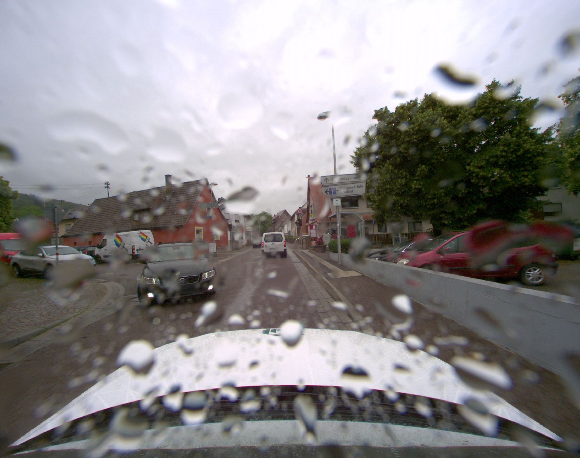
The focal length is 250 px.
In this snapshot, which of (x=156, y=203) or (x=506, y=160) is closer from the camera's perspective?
(x=506, y=160)

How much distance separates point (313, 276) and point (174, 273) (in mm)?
4848

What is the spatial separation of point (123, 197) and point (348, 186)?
30.7 meters

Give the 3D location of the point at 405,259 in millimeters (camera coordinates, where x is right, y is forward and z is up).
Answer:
(3562, 7867, -940)

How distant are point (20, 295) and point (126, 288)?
297 centimetres

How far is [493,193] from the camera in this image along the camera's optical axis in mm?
14316

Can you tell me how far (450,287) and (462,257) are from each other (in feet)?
14.3

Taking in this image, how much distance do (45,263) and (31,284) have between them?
2201 mm

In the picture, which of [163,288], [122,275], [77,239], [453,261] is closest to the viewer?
[163,288]

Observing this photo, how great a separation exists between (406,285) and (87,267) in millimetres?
14151

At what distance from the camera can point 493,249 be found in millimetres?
7194

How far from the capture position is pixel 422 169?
12.7m

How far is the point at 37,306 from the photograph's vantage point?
18.8ft

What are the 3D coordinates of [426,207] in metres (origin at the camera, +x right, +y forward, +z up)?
(7.15, 13.43, 1.10)

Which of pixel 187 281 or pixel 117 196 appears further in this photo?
pixel 117 196

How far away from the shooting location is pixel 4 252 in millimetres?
12854

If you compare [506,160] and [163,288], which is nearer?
[163,288]

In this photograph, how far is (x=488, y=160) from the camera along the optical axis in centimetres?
1218

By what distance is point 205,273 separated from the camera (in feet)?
20.4

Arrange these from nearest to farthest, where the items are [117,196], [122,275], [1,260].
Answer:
[122,275] → [1,260] → [117,196]

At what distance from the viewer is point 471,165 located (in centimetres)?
1192

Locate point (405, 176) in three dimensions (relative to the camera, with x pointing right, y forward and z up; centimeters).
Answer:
(618, 1378, 277)

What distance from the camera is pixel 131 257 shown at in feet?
60.7
